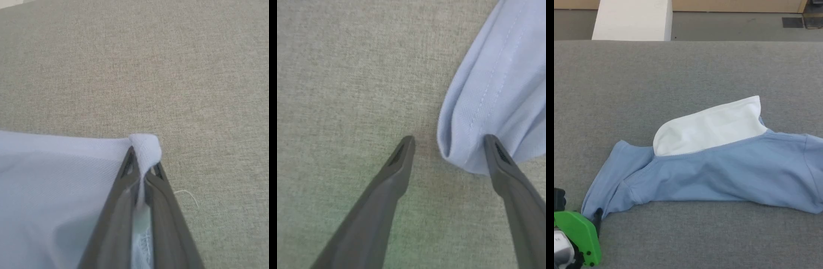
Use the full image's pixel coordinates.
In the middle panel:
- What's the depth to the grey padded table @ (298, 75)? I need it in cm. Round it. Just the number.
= 11
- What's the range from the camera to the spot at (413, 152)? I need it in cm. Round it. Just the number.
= 10
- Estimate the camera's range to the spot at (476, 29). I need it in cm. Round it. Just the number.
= 10
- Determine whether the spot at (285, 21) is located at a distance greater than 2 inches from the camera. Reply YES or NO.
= YES.
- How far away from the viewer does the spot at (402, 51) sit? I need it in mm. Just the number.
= 107
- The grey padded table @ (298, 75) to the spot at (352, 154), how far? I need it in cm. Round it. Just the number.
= 6
